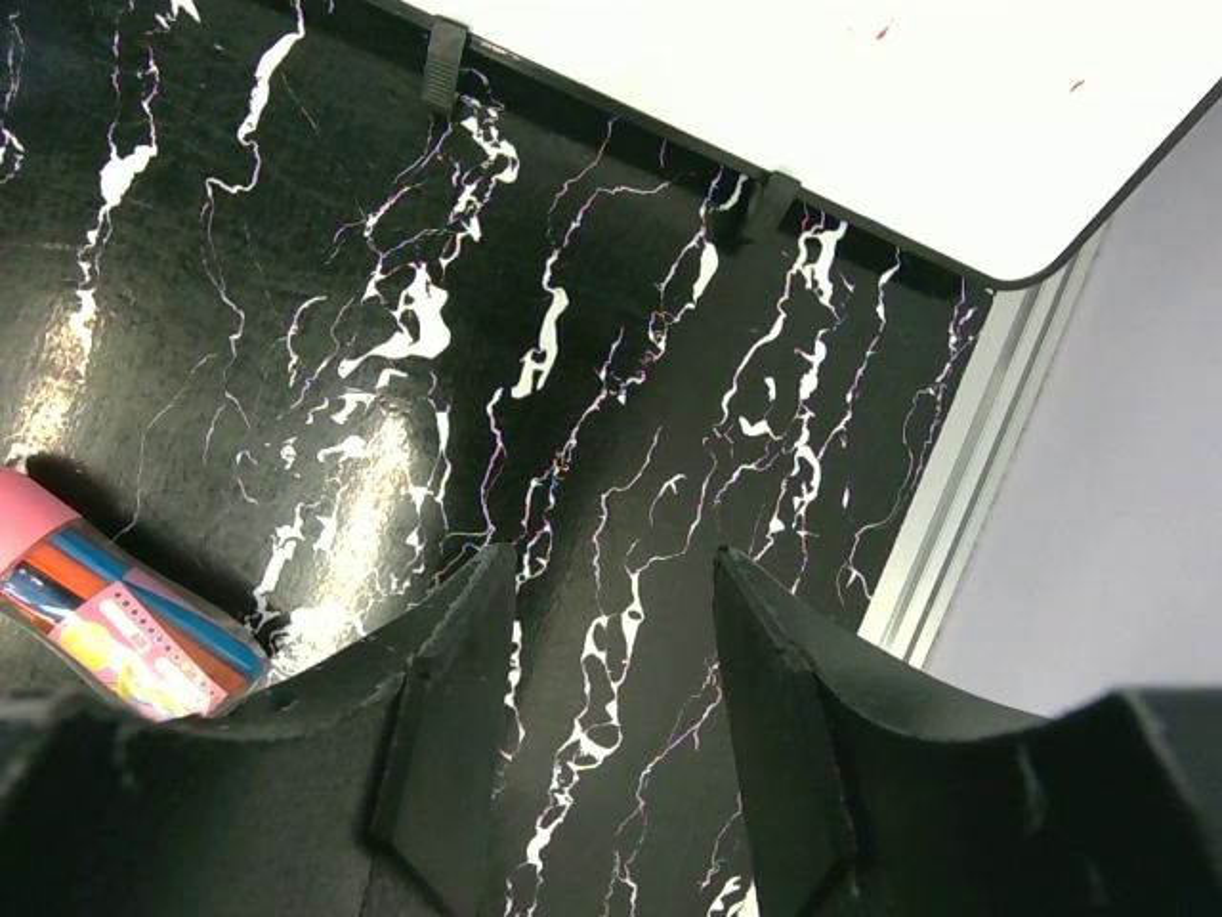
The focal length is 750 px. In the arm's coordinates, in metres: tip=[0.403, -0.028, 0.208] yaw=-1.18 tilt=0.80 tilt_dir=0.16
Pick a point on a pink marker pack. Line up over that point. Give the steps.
Pink marker pack: at (105, 612)
Spot straight below the gripper: (514, 471)
Gap right in the picture ≈ -0.155 m
Gap up in the picture ≈ -0.044 m
Picture right, in the arm's axes = (cos(yaw), sin(yaw)) = (cos(-1.18), sin(-1.18)) = (0.381, -0.925)
Picture up, in the arm's axes = (-sin(yaw), cos(yaw)) = (0.925, 0.381)
Move = gap right × picture right + gap up × picture up = -0.155 × (0.381, -0.925) + (-0.044) × (0.925, 0.381) = (-0.100, 0.127) m
New position = tip + move = (0.403, -0.028) + (-0.100, 0.127) = (0.303, 0.099) m
Length of the move = √((-0.100)² + 0.127²) = 0.162 m
Lined up to begin with (within 0.02 m)? 0.162 ≥ 0.02, so no
